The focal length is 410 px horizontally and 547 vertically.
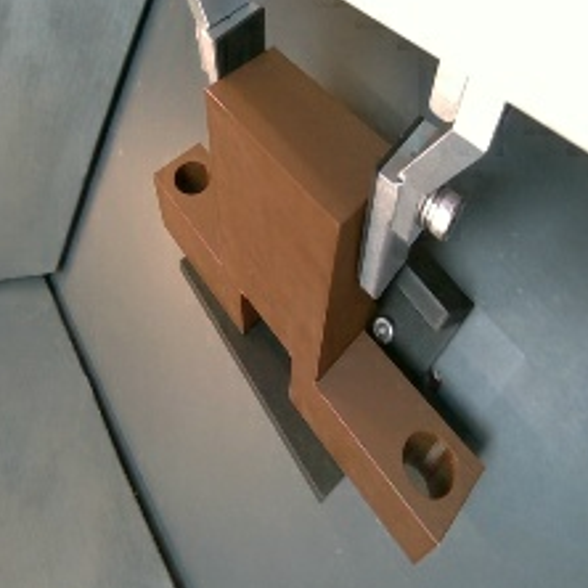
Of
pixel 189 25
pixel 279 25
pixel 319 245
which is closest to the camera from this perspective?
pixel 319 245

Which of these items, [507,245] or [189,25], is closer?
[507,245]

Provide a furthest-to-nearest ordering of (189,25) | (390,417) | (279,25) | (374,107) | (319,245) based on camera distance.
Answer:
1. (189,25)
2. (279,25)
3. (374,107)
4. (390,417)
5. (319,245)

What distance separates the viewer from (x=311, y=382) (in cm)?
16.6

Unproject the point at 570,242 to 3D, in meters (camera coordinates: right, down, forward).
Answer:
(0.107, -0.015, 0.160)

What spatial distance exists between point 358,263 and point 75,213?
31.0 cm

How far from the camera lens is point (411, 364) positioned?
188 mm

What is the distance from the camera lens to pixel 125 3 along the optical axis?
285 mm

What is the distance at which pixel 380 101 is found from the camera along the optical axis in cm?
20.0

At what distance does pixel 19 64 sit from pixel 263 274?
0.871 ft

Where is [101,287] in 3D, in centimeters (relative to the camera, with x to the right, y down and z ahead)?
(-15.6, -0.4, 33.1)

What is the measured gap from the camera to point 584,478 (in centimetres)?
16.0

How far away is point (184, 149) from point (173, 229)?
76 millimetres

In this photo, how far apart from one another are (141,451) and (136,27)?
0.769 feet

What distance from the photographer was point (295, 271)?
0.139m

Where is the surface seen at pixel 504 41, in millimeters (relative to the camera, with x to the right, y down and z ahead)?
(34, -30, 65)

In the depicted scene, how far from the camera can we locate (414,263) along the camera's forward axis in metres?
0.155

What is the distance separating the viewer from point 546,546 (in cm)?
16.7

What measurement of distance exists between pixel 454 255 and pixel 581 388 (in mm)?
61

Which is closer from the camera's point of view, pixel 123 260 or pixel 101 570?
pixel 101 570

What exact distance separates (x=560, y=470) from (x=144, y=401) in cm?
25.7

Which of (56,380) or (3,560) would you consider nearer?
(3,560)

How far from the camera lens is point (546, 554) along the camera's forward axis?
0.548ft
